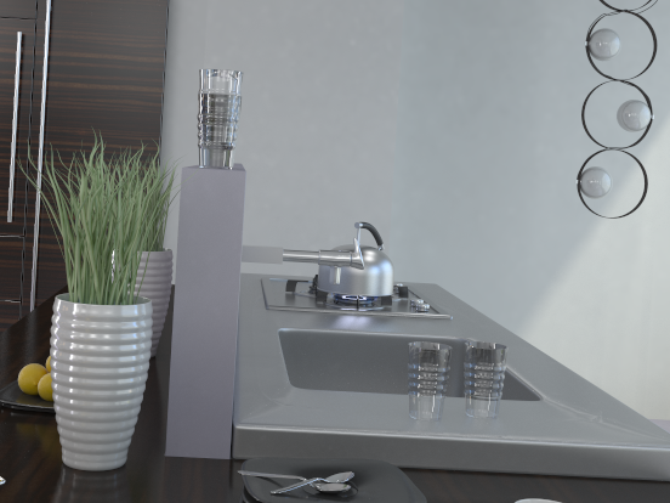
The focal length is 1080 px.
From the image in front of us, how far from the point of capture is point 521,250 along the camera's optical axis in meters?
6.06

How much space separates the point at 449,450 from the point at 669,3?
16.1 ft

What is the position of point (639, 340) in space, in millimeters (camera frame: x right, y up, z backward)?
(1688, -491, -6164)

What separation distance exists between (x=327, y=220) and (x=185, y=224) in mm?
3440

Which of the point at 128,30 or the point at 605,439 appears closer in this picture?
the point at 605,439

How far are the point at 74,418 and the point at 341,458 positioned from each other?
42cm

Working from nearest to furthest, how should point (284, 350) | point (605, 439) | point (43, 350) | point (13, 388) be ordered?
point (605, 439), point (13, 388), point (43, 350), point (284, 350)

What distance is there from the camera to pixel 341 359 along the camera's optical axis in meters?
2.71

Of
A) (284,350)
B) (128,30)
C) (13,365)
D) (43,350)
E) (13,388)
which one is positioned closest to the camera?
(13,388)

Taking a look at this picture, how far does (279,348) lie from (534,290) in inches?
154

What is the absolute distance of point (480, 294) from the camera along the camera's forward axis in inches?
239

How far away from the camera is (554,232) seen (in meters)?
6.07

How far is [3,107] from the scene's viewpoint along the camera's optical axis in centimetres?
484

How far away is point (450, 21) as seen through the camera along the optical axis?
19.4ft

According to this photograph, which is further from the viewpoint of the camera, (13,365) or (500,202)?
(500,202)

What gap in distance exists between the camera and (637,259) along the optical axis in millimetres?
6122

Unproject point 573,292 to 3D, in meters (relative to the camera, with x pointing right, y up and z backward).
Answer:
(1.32, -0.22, -6.11)

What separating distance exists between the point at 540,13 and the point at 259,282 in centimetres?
309

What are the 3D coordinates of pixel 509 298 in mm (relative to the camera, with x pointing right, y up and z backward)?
(962, -255, -6075)

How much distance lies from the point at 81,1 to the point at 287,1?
950 millimetres

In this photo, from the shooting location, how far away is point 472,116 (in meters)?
5.97

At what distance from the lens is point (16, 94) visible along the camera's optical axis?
479 centimetres

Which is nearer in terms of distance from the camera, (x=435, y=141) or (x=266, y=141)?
(x=266, y=141)
